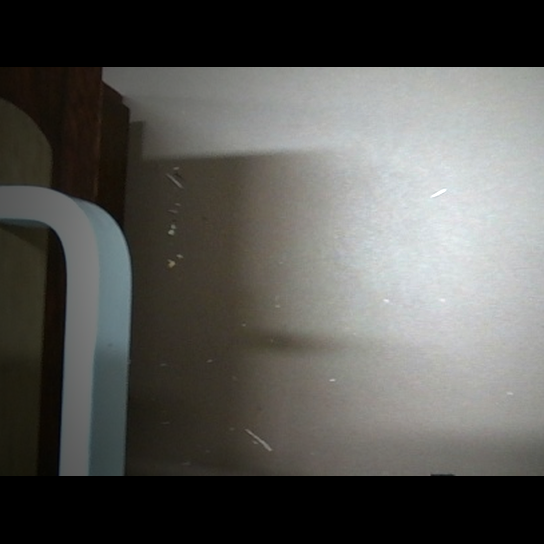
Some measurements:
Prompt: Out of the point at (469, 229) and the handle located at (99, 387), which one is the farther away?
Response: point at (469, 229)

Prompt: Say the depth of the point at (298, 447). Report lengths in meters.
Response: 0.255

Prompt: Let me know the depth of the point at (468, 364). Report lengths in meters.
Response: 0.229

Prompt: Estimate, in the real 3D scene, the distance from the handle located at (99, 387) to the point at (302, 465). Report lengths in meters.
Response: 0.167

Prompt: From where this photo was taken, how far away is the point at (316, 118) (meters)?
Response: 0.265

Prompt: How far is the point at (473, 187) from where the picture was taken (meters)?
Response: 0.235

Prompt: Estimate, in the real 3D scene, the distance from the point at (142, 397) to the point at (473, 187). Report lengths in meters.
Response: 0.204

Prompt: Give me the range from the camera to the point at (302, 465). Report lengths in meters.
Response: 0.253

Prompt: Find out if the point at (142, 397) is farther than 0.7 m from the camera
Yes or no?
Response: No.

